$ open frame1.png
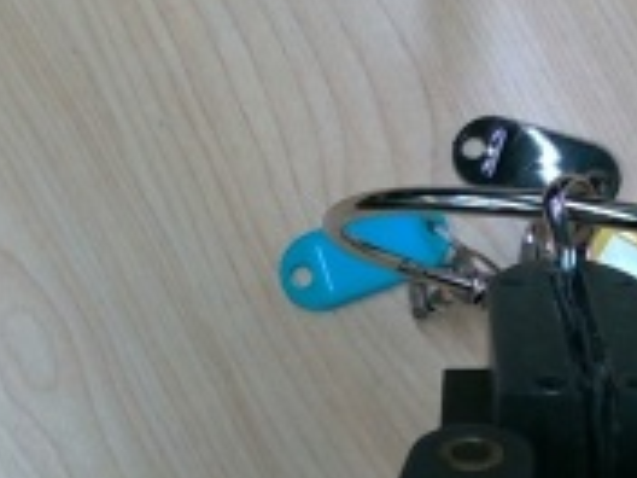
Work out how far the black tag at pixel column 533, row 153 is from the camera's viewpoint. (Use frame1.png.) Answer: 0.213 metres
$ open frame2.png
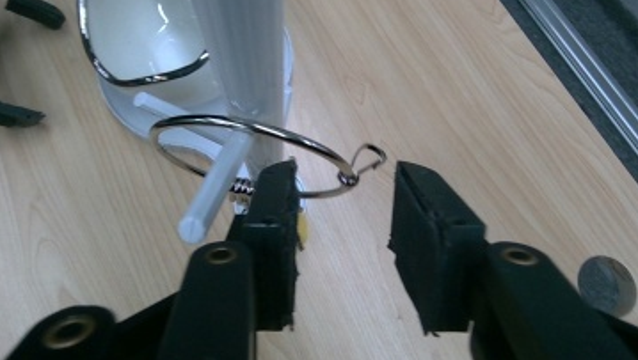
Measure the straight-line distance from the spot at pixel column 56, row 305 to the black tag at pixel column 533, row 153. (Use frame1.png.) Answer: 0.138 metres
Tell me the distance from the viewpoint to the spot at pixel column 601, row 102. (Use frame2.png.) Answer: 1.046 metres
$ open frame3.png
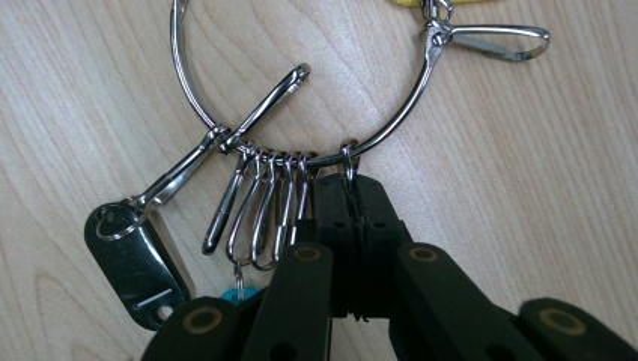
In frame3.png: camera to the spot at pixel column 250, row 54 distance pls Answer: 0.107 metres
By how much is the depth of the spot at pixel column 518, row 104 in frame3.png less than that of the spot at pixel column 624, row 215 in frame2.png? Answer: 0.231 metres
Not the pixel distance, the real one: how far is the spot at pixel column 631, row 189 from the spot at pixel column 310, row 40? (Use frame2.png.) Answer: 0.319 metres
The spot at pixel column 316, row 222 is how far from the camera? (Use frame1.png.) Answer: 0.225 metres
